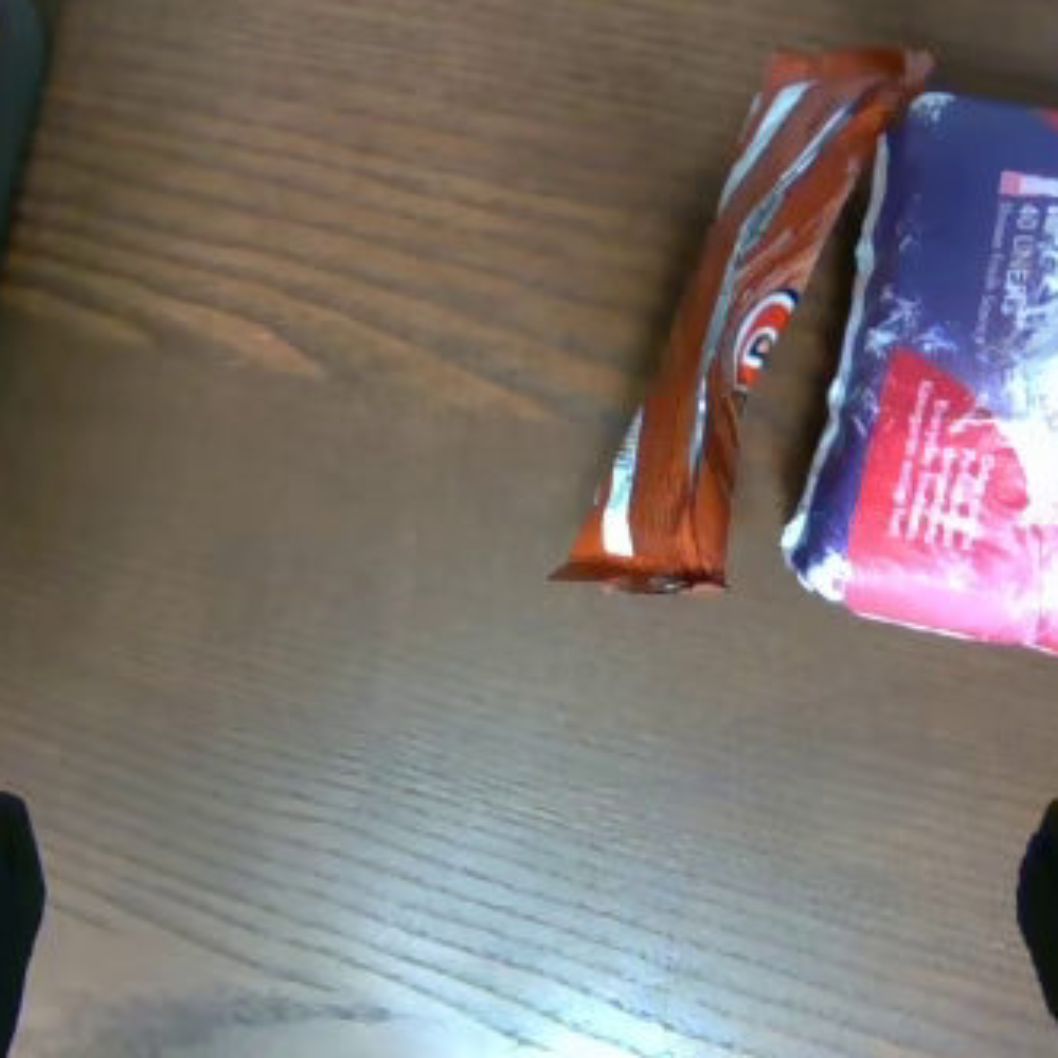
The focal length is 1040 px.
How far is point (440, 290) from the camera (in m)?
0.328
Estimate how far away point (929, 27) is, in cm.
31.7
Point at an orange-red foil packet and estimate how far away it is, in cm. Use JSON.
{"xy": [656, 532], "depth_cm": 26.8}
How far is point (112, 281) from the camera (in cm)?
34.2
